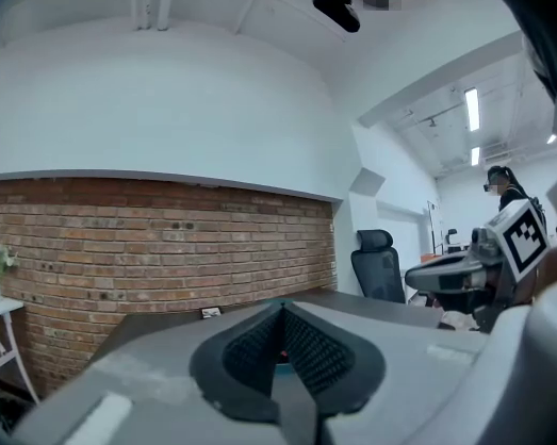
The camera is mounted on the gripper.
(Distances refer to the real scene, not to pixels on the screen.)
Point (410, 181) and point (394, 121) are 106.0cm apart.
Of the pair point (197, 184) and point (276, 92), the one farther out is point (276, 92).
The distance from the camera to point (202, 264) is 77.1cm.
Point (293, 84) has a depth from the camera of 116.4cm.
